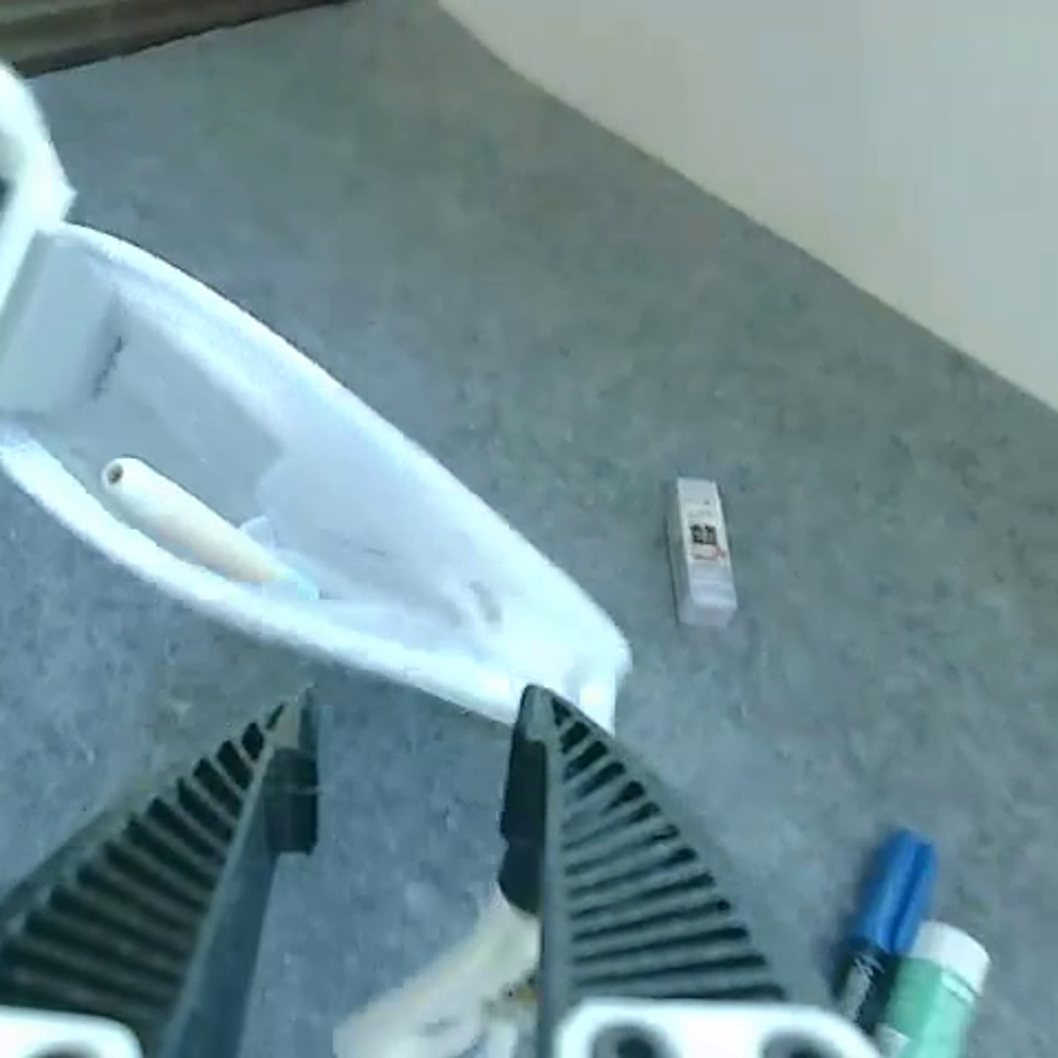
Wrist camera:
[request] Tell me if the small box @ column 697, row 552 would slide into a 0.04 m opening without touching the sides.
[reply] Yes.
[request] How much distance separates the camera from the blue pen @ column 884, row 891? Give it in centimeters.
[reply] 29.4 cm.
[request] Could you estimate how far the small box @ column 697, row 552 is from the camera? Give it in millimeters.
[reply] 359 mm.
